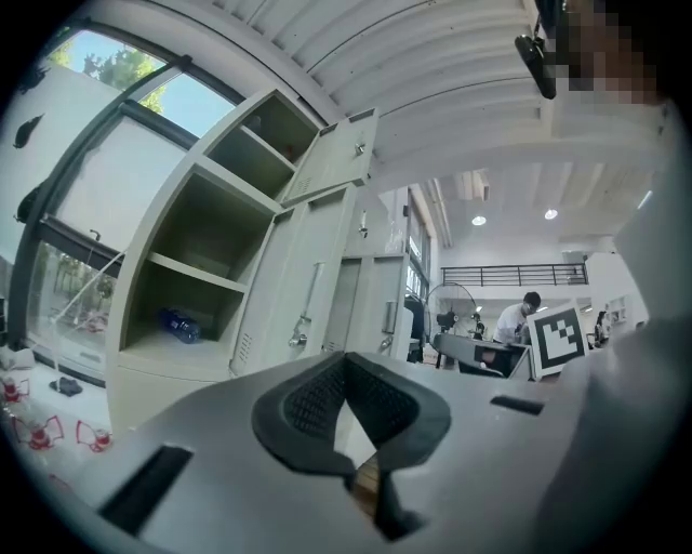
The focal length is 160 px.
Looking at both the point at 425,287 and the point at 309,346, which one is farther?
the point at 425,287

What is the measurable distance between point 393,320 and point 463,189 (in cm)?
561.2

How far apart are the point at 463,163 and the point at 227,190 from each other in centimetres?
184.1

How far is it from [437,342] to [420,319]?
2.357 m

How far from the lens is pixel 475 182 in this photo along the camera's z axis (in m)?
3.651

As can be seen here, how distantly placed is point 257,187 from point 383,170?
155.7 centimetres

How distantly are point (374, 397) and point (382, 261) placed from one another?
0.488m

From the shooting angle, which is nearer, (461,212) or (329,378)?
(329,378)

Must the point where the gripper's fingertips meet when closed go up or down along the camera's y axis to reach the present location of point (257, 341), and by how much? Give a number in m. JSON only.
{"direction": "down", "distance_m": 0.076}

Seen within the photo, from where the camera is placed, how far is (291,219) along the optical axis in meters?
0.352

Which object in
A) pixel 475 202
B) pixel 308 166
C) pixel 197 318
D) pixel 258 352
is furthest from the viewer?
pixel 475 202

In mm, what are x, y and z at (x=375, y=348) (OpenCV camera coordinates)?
(90, 215, 444)

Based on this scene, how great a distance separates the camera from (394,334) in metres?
0.423

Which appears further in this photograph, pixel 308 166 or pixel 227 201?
pixel 308 166

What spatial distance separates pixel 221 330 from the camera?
0.480 m

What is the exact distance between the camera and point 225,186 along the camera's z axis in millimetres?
322

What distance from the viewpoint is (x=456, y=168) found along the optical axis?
123.8 centimetres

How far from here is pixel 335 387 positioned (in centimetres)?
9.1

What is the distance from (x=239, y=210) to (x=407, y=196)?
313.1cm

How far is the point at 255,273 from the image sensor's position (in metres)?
0.374

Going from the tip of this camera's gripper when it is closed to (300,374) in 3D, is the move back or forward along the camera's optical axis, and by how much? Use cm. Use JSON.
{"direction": "back", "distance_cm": 3.7}

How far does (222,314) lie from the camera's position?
0.519 m

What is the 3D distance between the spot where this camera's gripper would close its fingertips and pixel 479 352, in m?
0.160

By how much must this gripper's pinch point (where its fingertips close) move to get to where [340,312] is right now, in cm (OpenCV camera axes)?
(-2.4, 7.8, 45.1)

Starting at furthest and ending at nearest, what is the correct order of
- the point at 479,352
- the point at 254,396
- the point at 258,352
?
the point at 258,352 > the point at 479,352 > the point at 254,396

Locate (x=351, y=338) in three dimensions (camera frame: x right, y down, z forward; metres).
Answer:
(0.023, 0.201, 0.496)

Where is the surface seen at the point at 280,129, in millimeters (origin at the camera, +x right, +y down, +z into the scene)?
(-275, -624, 538)
